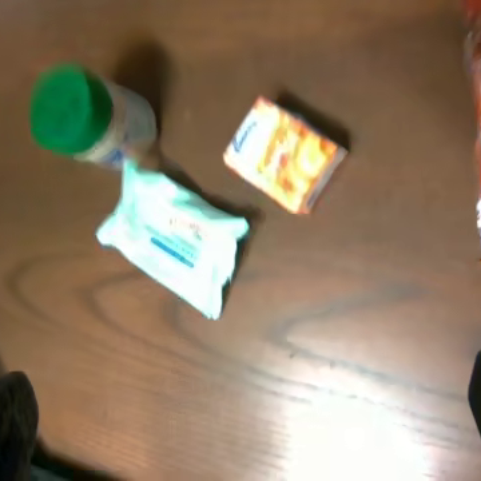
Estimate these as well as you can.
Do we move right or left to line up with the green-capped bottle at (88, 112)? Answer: left
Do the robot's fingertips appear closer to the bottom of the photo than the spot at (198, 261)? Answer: yes
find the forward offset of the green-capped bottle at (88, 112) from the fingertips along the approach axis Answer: 23.3 centimeters
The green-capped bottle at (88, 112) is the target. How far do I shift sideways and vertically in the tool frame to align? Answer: 10.6 centimeters left; 2.7 centimeters up
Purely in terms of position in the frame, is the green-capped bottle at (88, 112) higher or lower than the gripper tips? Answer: higher
